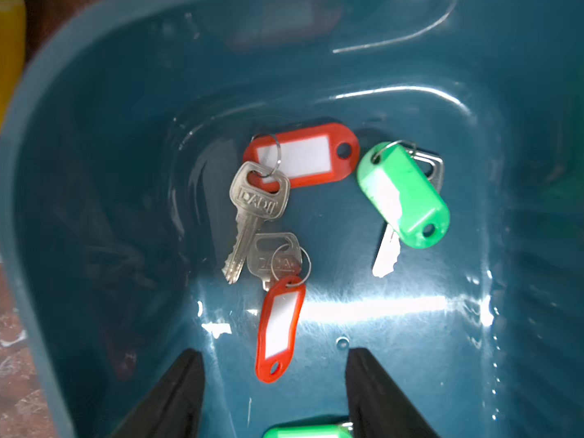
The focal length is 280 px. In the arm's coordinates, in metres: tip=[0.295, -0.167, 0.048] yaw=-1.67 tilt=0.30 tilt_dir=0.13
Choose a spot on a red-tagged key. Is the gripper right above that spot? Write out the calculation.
Red-tagged key: at (279, 316)
Where the gripper would land: (277, 320)
Offset right in the picture: about 0.000 m
Offset up in the picture: about 0.001 m
Picture right, in the arm's axes = (cos(yaw), sin(yaw)) = (cos(-1.67), sin(-1.67)) = (-0.099, -0.995)
Picture up, in the arm's axes = (-sin(yaw), cos(yaw)) = (0.995, -0.099)
Move = offset right * picture right + offset up * picture up = 0.000 * (-0.099, -0.995) + 0.001 * (0.995, -0.099) = (0.001, 0.000) m
New position = tip + move = (0.295, -0.167) + (0.001, 0.000) = (0.296, -0.167) m
Distance to move = sqrt(0.001^2 + 0.000^2) = 0.001 m
Lined up (within 0.02 m)? 0.001 < 0.02, so yes
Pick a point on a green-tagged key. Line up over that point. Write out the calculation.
Green-tagged key: at (399, 191)
Where the gripper would land: (277, 320)
Offset right in the picture: about 0.047 m
Offset up in the picture: about 0.053 m
Picture right, in the arm's axes = (cos(yaw), sin(yaw)) = (cos(-1.67), sin(-1.67)) = (-0.099, -0.995)
Picture up, in the arm's axes = (-sin(yaw), cos(yaw)) = (0.995, -0.099)
Move = offset right * picture right + offset up * picture up = 0.047 * (-0.099, -0.995) + 0.053 * (0.995, -0.099) = (0.048, -0.052) m
New position = tip + move = (0.295, -0.167) + (0.048, -0.052) = (0.343, -0.219) m
Distance to move = sqrt(0.048^2 + (-0.052)^2) = 0.071 m
Lined up before the move (within 0.02 m)? 0.071 >= 0.02, so no
